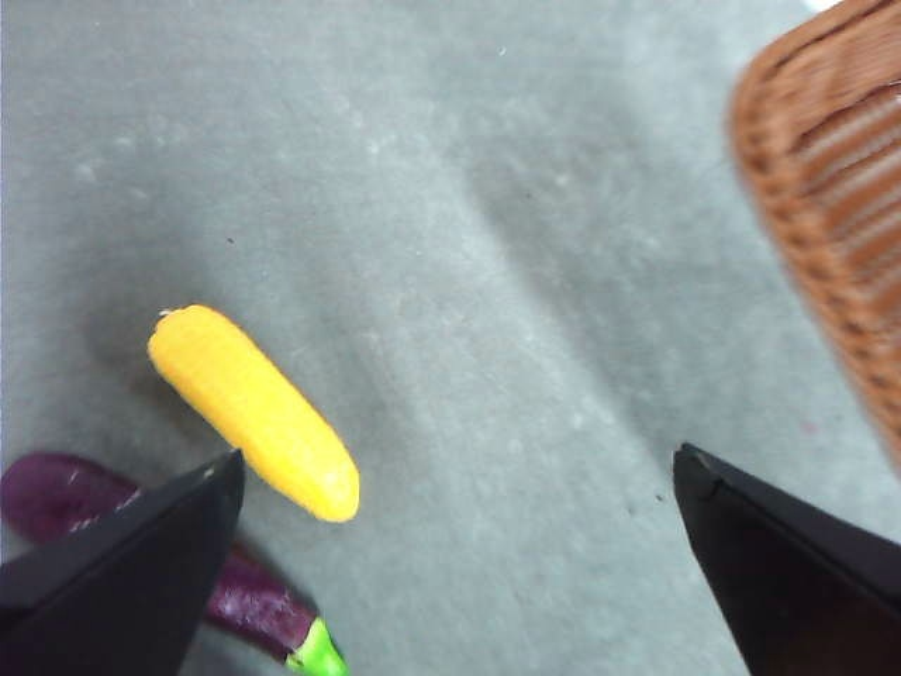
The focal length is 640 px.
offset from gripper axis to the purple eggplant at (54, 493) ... 17.1 centimetres to the left, 8.3 centimetres down.
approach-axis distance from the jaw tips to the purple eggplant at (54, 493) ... 11.5 centimetres.
